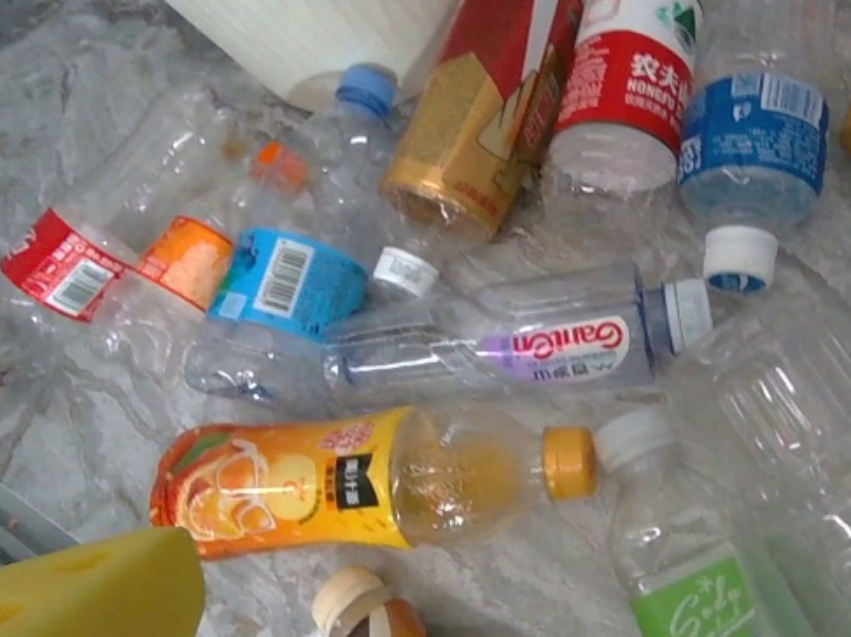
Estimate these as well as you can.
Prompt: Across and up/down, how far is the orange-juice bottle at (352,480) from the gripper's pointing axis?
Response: Left by 2.9 in / down by 4.7 in

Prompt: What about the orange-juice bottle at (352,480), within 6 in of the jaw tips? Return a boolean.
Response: False

